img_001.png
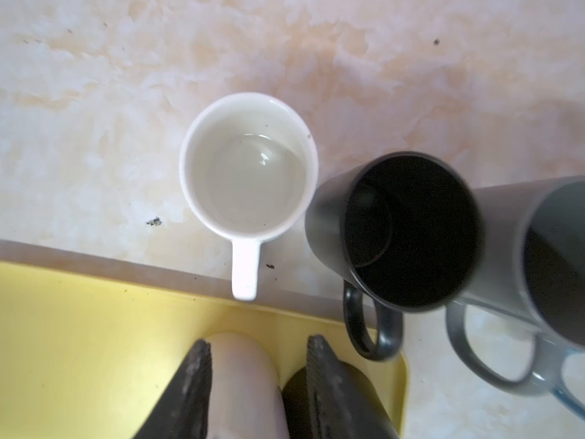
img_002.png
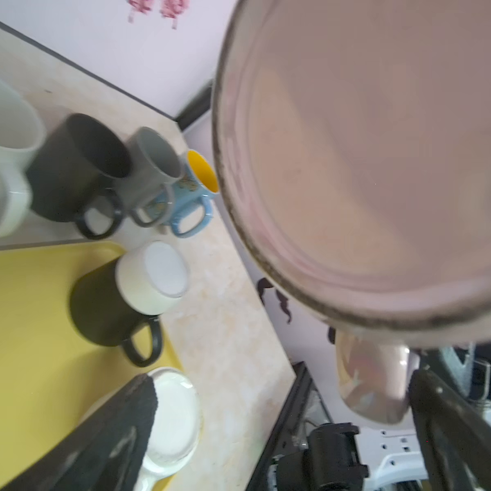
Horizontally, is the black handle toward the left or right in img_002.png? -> left
